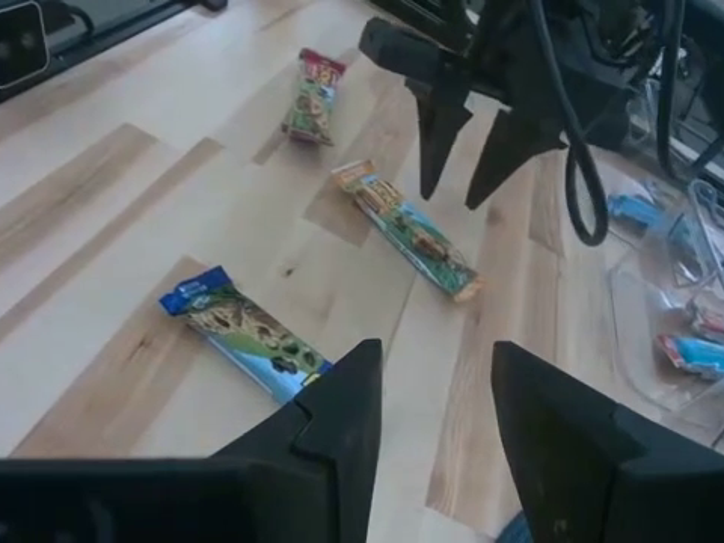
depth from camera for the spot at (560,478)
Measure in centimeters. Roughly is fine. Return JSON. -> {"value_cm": 7}
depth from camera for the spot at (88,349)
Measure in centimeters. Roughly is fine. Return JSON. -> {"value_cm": 24}
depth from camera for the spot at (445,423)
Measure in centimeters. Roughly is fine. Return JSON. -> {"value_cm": 29}
